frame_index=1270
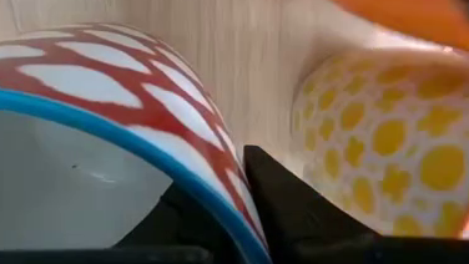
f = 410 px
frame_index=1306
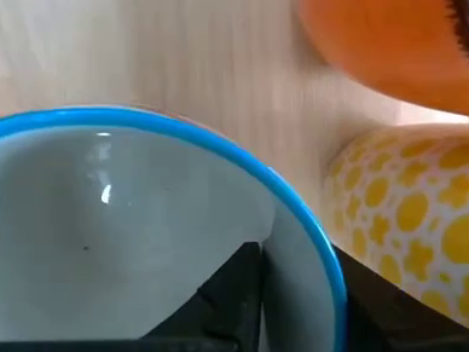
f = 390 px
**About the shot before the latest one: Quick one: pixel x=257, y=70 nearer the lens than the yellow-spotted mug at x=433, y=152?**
no

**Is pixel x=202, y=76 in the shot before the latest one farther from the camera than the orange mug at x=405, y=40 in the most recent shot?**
yes

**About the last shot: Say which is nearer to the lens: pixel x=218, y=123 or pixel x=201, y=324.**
pixel x=201, y=324

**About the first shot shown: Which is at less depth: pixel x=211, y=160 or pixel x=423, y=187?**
pixel x=211, y=160

